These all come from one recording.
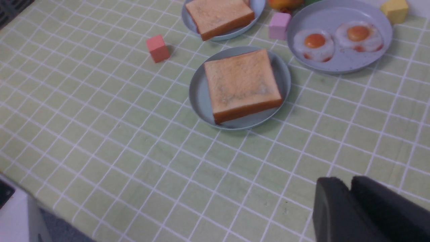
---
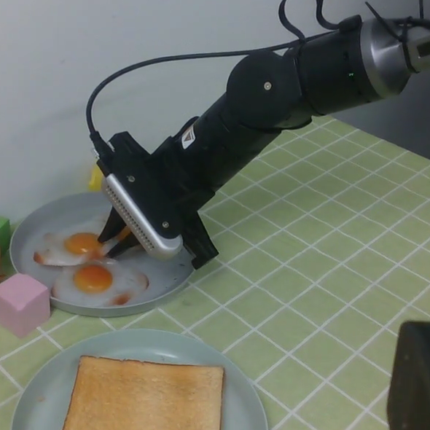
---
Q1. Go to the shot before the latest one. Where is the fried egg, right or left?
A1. Right.

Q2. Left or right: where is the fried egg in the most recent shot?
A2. Left.

